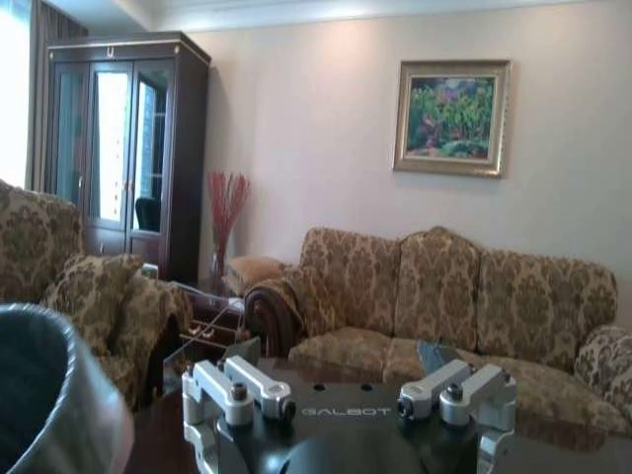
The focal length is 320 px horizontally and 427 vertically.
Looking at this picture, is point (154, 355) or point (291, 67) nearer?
point (154, 355)

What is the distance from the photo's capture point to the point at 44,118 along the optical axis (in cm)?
328.3

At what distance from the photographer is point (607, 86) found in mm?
2227

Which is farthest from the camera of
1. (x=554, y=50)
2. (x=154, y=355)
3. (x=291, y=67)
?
(x=291, y=67)

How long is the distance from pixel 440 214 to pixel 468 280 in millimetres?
504

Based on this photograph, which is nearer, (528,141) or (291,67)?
(528,141)

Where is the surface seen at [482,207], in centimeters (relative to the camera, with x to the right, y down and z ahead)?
(124.8, -19.2, 245.1)

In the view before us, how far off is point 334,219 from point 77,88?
276.8cm

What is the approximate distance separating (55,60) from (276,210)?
2.601 metres

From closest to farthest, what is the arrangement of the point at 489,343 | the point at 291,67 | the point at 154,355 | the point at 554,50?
the point at 154,355
the point at 489,343
the point at 554,50
the point at 291,67

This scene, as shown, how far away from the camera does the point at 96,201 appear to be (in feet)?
10.133

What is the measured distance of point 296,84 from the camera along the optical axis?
290.0cm

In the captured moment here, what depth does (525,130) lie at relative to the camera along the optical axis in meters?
2.369

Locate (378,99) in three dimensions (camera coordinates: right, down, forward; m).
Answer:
(0.497, -0.891, 2.687)

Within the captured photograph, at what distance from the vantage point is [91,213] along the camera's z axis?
10.157 feet

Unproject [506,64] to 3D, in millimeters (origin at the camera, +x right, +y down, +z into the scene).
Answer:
(1389, -984, 2374)

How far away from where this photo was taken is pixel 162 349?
1.544 meters

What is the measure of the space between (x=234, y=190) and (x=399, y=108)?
1.562 meters

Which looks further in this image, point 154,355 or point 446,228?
point 446,228

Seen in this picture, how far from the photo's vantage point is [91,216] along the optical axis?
3.092 m

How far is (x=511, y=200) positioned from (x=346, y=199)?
4.134 ft

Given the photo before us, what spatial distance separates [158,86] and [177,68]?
0.855ft

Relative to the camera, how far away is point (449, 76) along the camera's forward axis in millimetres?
2500
